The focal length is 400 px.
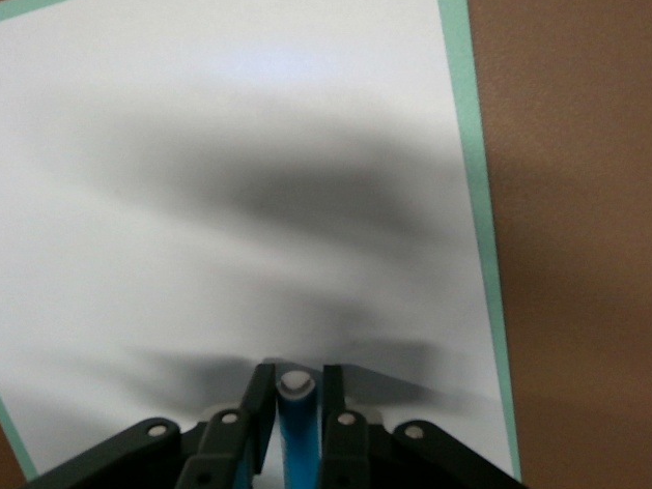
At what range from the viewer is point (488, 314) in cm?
15.3

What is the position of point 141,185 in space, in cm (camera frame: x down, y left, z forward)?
(-2.2, 6.8, 14.8)

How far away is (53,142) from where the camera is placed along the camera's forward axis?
0.481ft

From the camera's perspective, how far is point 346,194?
14.5 centimetres

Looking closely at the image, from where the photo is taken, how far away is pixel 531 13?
128 millimetres

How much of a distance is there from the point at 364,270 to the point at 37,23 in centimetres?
14.3

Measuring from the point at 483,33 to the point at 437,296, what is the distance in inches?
3.64

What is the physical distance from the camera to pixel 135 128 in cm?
14.3

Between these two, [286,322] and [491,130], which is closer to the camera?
[491,130]

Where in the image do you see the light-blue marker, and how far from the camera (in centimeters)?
[298, 435], 15.1 centimeters

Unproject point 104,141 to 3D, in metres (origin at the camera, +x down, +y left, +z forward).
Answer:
(-0.038, 0.081, 0.145)

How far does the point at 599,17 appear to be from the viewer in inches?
5.02

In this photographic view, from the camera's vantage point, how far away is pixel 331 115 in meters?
0.138

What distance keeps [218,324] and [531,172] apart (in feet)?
0.429

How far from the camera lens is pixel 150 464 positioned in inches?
3.95

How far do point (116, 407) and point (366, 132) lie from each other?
0.156m
